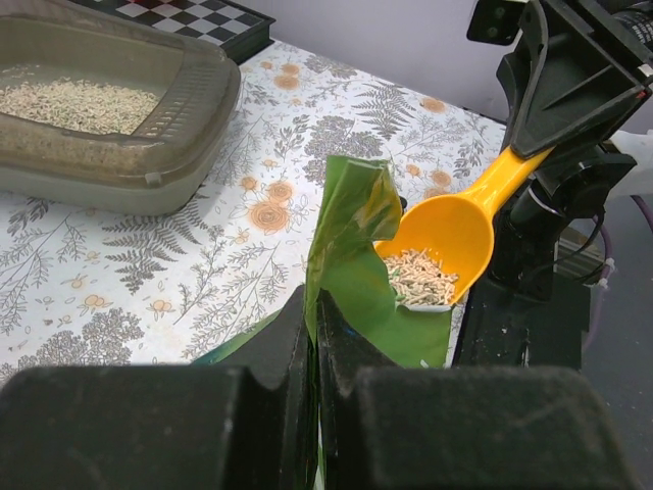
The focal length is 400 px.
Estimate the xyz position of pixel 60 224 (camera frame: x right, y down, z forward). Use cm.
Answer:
(-26.5, -2.5, 40.7)

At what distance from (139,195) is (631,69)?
1.288ft

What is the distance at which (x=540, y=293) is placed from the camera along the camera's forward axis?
0.44 m

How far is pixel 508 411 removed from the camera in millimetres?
32

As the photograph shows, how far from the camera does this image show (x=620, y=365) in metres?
0.40

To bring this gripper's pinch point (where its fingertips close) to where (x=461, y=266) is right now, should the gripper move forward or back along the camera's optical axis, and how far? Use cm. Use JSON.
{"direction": "forward", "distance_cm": 9.9}

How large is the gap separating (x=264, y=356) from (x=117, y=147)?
0.34m

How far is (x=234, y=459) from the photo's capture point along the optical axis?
3.3 cm

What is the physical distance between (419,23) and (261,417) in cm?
72.9

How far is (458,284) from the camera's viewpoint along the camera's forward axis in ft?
0.79

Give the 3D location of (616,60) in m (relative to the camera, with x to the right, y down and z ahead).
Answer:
(0.193, -0.122, 0.256)

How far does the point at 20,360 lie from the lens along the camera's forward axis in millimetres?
323

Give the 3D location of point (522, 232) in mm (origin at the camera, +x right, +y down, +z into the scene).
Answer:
(244, -20, 474)

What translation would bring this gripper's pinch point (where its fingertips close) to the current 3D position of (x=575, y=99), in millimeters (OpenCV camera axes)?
(168, -115, 107)

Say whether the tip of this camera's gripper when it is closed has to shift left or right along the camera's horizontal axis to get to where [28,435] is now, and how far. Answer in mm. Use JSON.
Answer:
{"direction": "left", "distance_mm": 21}

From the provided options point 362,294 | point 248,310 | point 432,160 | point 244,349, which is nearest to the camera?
point 244,349

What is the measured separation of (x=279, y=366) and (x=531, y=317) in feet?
1.39

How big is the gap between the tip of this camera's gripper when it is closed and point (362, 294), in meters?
0.04

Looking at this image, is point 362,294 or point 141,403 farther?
point 362,294

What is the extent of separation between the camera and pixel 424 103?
649 mm

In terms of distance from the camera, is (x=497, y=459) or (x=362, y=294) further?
(x=362, y=294)

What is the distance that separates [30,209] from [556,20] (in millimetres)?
497

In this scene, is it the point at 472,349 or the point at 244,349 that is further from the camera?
the point at 472,349

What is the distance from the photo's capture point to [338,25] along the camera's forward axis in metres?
0.69

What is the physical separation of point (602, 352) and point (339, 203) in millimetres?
435

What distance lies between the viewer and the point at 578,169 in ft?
1.23

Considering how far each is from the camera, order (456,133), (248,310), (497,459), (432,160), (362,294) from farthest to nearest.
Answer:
(456,133)
(432,160)
(248,310)
(362,294)
(497,459)
